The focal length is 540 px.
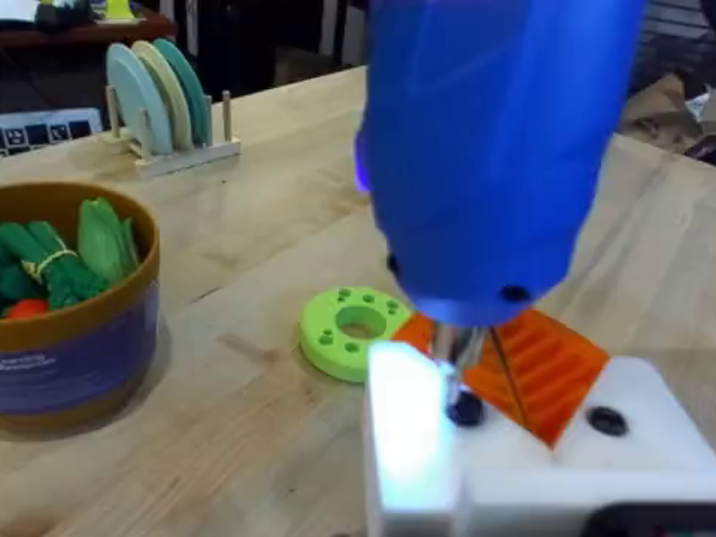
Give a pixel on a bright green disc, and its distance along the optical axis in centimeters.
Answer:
(354,328), 41.6 centimeters

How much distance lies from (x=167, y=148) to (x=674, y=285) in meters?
0.532

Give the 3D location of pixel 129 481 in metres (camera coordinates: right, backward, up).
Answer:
(-0.127, -0.297, -0.118)

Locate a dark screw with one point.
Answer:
[466, 406]

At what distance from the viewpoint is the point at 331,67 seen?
246.5cm

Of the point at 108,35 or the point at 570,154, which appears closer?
the point at 570,154

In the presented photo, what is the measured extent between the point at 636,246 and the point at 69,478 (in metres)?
0.564

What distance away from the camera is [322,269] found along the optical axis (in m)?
0.482

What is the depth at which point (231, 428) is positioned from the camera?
33.4cm

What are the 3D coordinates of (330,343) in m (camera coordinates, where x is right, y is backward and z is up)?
(-0.020, -0.388, -0.054)

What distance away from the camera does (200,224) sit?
1.685 feet

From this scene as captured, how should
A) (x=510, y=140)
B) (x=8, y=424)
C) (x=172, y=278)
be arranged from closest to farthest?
(x=510, y=140) → (x=8, y=424) → (x=172, y=278)

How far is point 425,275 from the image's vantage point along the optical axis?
0.123 m

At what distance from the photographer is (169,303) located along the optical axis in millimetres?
418

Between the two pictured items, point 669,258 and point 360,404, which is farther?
point 669,258

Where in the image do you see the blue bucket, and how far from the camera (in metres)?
[23,351], 0.258 metres

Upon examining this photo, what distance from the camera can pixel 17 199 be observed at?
341 millimetres

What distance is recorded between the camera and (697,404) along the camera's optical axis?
40.9cm

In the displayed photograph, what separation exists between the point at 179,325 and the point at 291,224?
173 millimetres

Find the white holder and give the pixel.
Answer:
(412, 433)

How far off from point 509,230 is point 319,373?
28.9 cm

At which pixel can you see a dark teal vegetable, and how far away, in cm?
(8, 269), 31.3 cm
